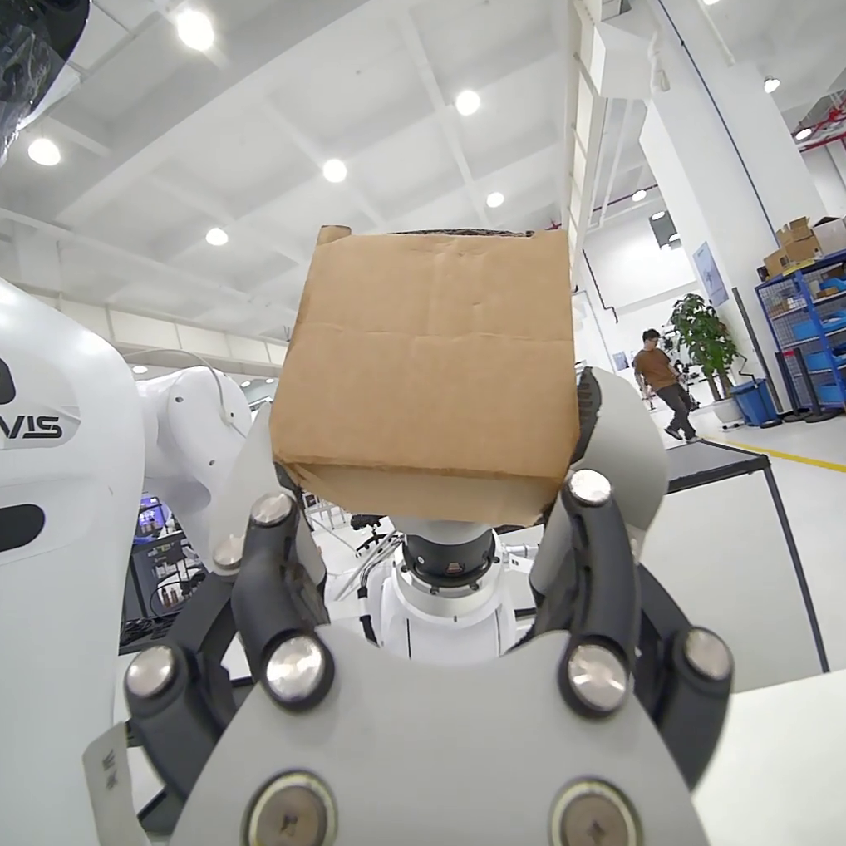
<question>The length of the potted plant at column 700, row 332 is what (m)? A rough figure will do.</question>
<answer>1.1</answer>
<question>Could you estimate how far the cardboard at column 427, row 392 is from the camera (m)? A rough figure will do.</question>
<answer>0.1</answer>
